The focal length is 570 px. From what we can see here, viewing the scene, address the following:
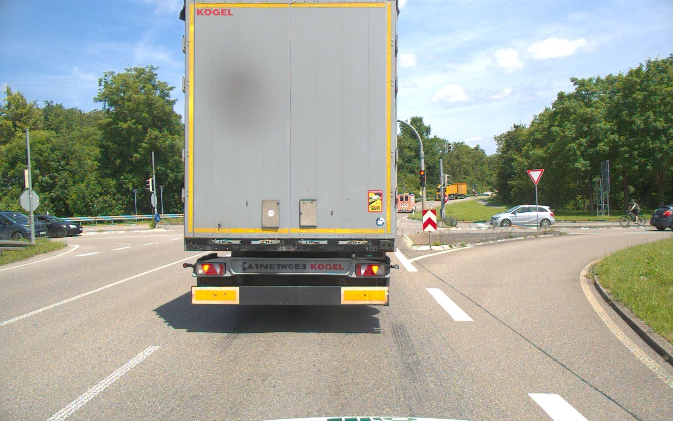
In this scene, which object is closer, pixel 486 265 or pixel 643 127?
pixel 486 265

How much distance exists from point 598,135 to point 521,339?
162ft

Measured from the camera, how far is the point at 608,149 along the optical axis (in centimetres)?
4920

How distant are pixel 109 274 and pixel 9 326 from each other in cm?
606

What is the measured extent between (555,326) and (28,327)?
6.86 m

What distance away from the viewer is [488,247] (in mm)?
20969

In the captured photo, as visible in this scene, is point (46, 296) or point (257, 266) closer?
point (257, 266)

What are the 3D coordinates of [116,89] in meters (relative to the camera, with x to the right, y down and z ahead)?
(-21.26, -10.52, 53.31)

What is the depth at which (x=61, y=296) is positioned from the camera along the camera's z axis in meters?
10.0

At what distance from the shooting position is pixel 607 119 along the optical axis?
51.0 m

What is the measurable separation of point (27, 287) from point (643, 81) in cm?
5112

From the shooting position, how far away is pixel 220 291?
678 centimetres

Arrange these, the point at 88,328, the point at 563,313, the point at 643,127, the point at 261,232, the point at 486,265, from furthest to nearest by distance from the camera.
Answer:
the point at 643,127 → the point at 486,265 → the point at 563,313 → the point at 88,328 → the point at 261,232

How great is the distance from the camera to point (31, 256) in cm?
1734

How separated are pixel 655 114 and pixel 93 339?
60.8m

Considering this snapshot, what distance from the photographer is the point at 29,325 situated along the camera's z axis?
743cm

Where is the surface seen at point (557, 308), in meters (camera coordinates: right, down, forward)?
(3.26, 1.47, 8.57)

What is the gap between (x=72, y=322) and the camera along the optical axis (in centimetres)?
753

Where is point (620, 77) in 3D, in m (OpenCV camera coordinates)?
(25.04, -11.06, 50.84)

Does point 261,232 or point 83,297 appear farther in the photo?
point 83,297

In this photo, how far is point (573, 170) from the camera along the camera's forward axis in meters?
53.2

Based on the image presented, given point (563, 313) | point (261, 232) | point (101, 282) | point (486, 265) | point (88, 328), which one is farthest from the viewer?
point (486, 265)

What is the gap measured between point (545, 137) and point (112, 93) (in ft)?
136
